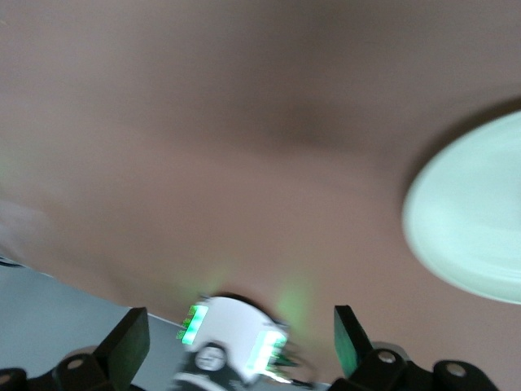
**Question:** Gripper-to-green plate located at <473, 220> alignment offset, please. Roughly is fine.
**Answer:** 221mm to the right and 19mm up, roughly.

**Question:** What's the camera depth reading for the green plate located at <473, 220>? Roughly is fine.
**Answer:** Somewhere near 309mm.

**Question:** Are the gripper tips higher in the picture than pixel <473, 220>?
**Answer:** No.

